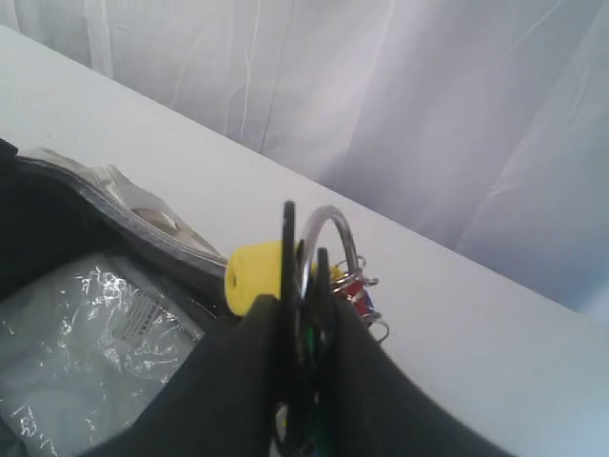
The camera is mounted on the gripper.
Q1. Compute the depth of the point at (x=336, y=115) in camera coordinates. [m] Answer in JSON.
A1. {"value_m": 0.789}

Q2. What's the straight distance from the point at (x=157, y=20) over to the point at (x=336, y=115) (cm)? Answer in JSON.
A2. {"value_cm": 36.9}

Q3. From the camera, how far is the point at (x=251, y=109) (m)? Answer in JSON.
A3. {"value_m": 0.864}

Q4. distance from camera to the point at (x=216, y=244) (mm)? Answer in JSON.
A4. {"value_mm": 672}

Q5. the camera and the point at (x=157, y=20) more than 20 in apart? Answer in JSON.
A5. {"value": true}

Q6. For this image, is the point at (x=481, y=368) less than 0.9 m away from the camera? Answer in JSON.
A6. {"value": true}

